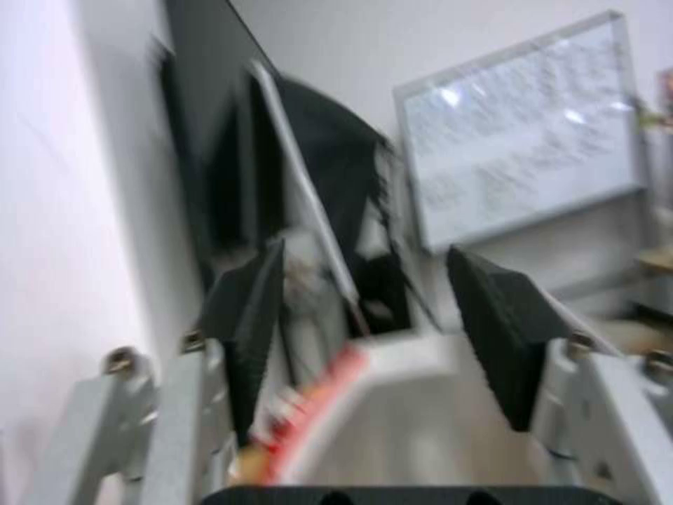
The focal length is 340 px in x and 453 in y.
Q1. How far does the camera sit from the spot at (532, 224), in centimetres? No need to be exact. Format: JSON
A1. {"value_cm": 252}

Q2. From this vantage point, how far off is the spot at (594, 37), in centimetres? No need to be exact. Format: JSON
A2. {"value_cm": 217}

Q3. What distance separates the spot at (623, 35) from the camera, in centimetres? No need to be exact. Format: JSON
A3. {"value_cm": 216}

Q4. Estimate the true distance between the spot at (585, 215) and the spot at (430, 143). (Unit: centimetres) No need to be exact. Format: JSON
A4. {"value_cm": 127}

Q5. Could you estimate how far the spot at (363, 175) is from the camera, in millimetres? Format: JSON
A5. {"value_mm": 1290}

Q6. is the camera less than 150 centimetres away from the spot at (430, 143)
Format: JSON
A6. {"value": false}

